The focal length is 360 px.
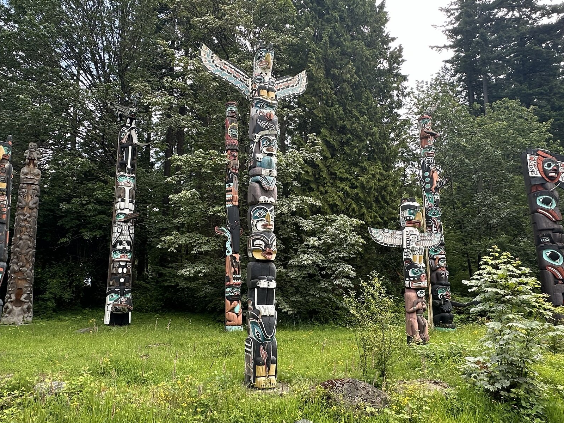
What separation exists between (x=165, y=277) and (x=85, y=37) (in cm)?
1107

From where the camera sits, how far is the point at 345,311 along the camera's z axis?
12.7 meters

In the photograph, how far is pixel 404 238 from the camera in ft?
26.6

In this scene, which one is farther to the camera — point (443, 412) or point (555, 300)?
point (555, 300)

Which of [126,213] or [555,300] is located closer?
[555,300]

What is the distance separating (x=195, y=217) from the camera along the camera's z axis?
40.2 feet

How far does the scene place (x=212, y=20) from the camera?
13.8 meters

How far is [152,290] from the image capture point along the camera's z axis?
1521 centimetres

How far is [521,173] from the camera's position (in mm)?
17292

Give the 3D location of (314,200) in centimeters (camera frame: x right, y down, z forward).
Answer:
(106, -36, 1199)

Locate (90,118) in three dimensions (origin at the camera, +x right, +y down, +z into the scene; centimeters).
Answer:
(-797, -387, 1448)

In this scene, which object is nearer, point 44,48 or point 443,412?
point 443,412

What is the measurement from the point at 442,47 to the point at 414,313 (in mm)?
24538

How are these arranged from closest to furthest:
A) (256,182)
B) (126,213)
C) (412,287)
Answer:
1. (256,182)
2. (412,287)
3. (126,213)

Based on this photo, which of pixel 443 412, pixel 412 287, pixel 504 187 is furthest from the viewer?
pixel 504 187

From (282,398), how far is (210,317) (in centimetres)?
925

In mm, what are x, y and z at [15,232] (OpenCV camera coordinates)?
(-8500, 682, 11009)

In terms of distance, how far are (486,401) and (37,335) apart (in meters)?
9.47

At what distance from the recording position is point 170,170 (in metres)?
18.1

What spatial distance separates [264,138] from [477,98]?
24.9 meters

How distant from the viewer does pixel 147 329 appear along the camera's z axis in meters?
10.1

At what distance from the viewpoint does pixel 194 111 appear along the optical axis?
54.9 feet

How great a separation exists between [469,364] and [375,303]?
1434 mm
